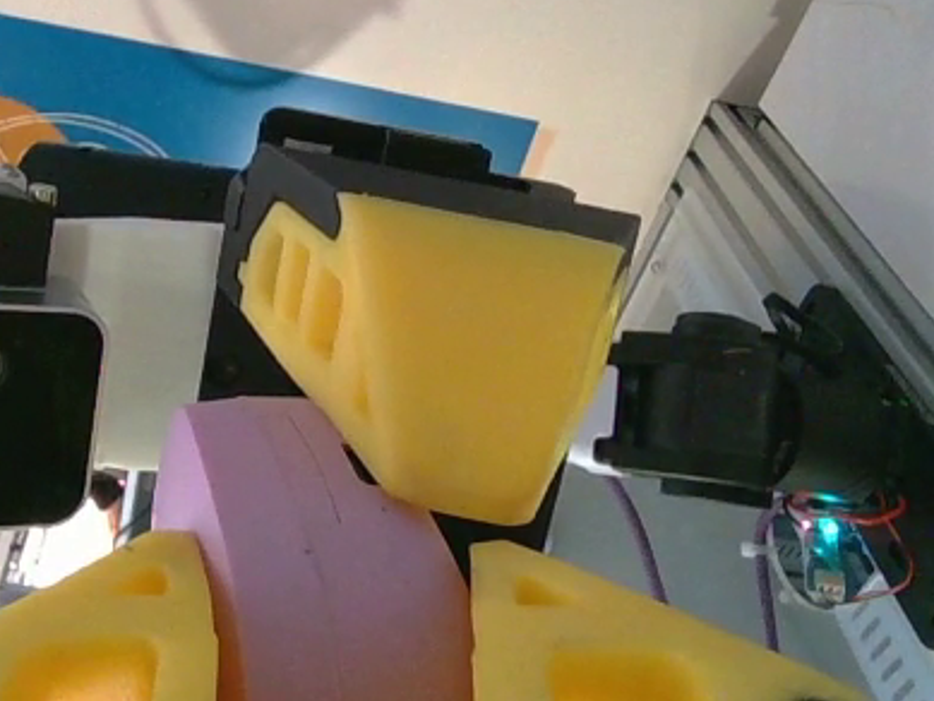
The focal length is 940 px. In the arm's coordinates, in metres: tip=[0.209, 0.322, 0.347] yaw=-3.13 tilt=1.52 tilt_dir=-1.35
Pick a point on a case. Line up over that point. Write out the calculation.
Case: at (320, 586)
Spot straight below the gripper: right of the picture
Offset right in the picture: about 0.012 m, ignoring height (the point only appears left of the landing spot because of the viewpoint)
Offset up in the picture: about -0.008 m
Picture right, in the arm's axes = (cos(yaw), sin(yaw)) = (cos(-3.13), sin(-3.13)) = (-1.000, -0.012)
Picture up, in the arm's axes = (-sin(yaw), cos(yaw)) = (0.012, -1.000)
Move = offset right * picture right + offset up * picture up = 0.012 * (-1.000, -0.012) + (-0.008) * (0.012, -1.000) = (-0.012, 0.008) m
Target = tip + move = (0.209, 0.322) + (-0.012, 0.008) = (0.197, 0.330) m
Length of the move = sqrt((-0.012)^2 + 0.008^2) = 0.014 m
Lined up before moving (within 0.02 m)? 0.014 < 0.02, so yes
